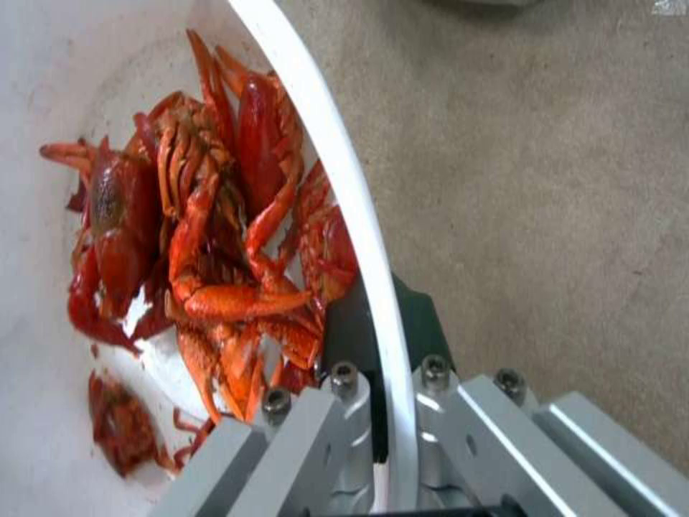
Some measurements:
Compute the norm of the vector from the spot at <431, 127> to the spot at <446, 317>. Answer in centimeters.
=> ~30.2 centimeters
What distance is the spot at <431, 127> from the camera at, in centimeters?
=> Approximately 73.7 centimeters.
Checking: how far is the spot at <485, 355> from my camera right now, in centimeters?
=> Somewhere near 70.5 centimeters.
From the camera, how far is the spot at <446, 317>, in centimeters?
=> About 73.6 centimeters from the camera.
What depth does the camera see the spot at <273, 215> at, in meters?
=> Its depth is about 0.147 meters.
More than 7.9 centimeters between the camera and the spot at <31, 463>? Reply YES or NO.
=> YES
